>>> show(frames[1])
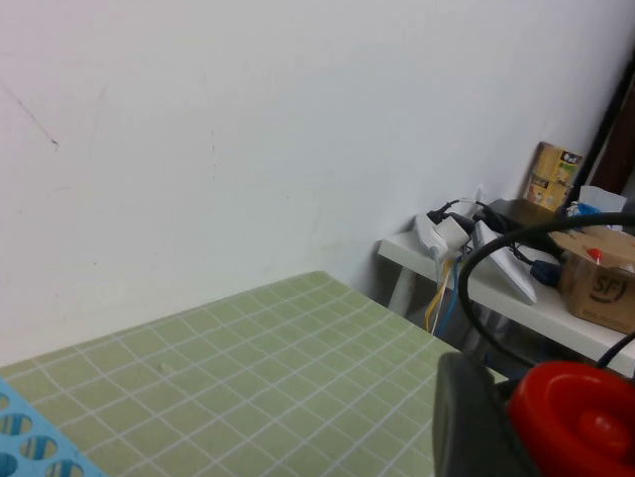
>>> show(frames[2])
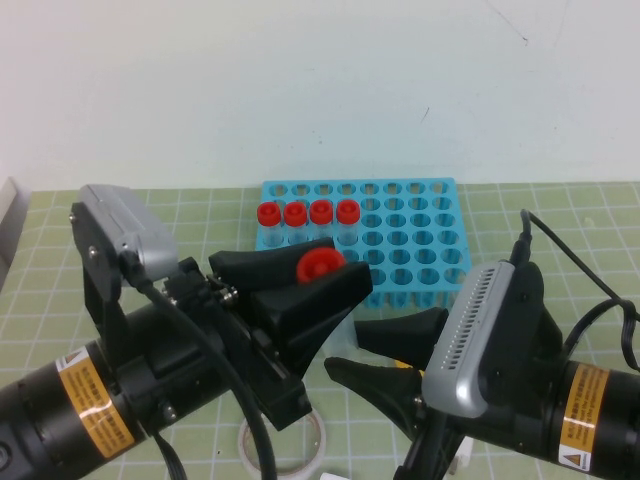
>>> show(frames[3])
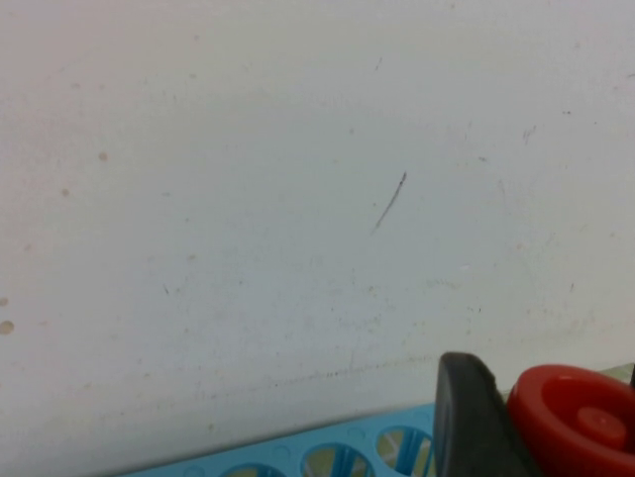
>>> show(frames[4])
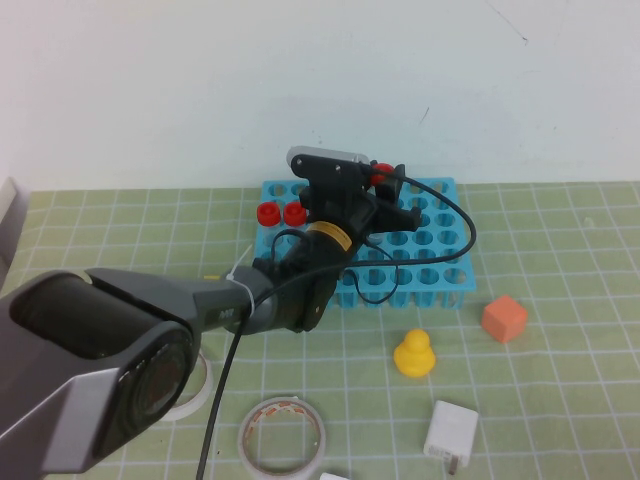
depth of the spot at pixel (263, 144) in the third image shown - 0.225 meters
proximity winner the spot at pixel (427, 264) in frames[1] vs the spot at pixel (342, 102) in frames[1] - The spot at pixel (342, 102) in frames[1]
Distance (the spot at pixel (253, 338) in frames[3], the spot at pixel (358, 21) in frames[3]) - 0.134 meters
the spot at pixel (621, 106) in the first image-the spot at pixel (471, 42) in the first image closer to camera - The spot at pixel (471, 42) in the first image
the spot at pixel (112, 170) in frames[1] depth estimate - 0.608 meters
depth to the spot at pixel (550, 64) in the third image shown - 0.267 meters
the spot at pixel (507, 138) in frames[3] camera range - 0.275 meters
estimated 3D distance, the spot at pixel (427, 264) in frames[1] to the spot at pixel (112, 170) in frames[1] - 0.646 meters
